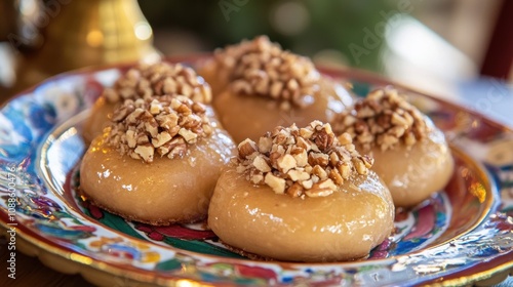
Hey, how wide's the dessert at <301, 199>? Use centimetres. The physical width of the dessert at <301, 199> comes out to 6.3 cm.
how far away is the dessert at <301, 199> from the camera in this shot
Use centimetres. The z-distance from the camera to the dessert at <301, 199> is 34.1 cm.
